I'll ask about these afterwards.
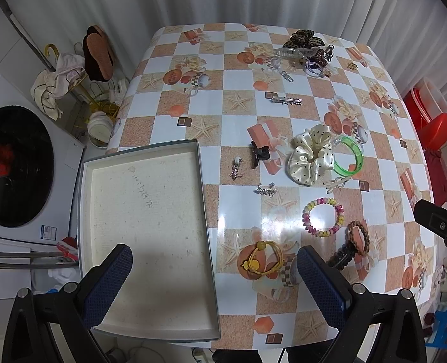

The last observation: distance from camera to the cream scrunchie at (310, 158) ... 290 millimetres
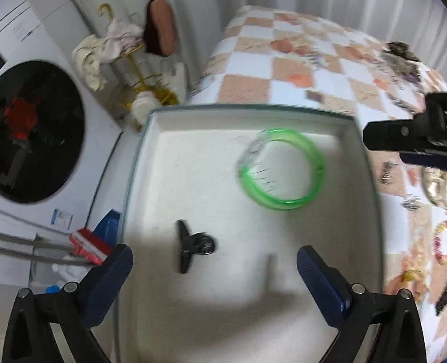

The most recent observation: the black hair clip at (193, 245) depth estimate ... 146 millimetres
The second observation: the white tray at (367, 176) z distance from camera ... 138 millimetres
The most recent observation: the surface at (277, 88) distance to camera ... 225 millimetres
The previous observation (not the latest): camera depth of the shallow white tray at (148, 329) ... 224 millimetres
